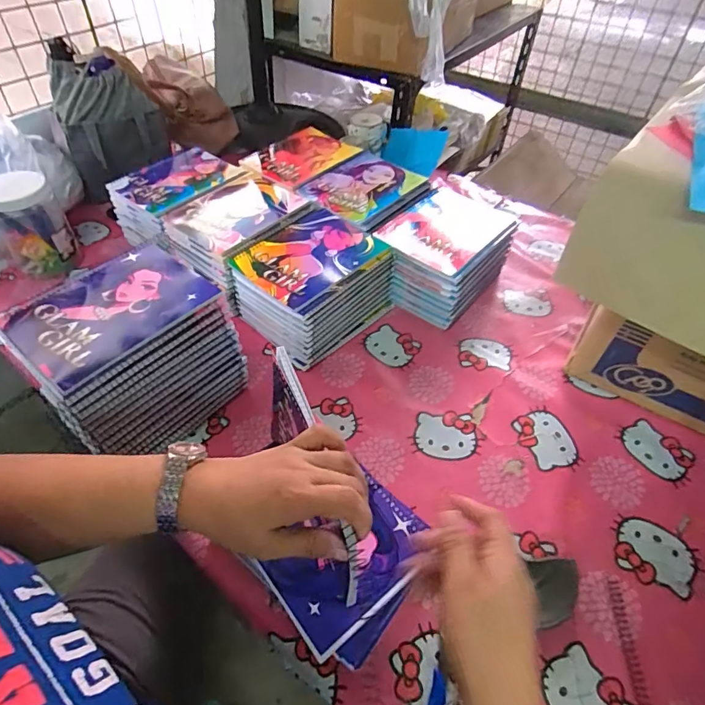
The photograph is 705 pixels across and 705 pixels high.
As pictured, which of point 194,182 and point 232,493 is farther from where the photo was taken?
point 194,182

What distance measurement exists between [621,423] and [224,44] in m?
1.265

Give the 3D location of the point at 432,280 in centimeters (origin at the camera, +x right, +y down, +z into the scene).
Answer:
(12.0, -11.0, 70.8)

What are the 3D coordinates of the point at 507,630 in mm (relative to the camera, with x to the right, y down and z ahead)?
(92, 164, 289)

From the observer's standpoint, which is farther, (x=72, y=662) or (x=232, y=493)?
(x=232, y=493)

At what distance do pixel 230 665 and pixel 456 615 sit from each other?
3.119ft

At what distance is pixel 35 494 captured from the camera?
1.089 ft

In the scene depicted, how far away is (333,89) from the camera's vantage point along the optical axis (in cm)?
151.6

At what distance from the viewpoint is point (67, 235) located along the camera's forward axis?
783mm

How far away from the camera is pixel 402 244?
2.354 ft

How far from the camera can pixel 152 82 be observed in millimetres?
966

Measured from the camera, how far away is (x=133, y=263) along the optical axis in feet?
1.893

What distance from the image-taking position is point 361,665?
0.456 meters

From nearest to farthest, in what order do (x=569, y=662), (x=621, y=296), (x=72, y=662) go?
(x=72, y=662) < (x=569, y=662) < (x=621, y=296)

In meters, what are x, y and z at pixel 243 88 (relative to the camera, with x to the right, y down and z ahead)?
(-0.307, -0.740, 1.270)

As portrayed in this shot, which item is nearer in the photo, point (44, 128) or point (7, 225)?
point (7, 225)

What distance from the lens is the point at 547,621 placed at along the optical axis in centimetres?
47.1

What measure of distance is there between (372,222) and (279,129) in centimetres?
52.9

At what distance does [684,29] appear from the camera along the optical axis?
1.348 meters

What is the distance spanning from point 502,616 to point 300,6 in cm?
129.8

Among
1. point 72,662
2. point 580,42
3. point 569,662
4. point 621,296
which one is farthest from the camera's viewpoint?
point 580,42

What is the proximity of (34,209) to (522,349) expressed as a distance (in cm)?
80.3

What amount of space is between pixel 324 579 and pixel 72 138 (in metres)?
0.892
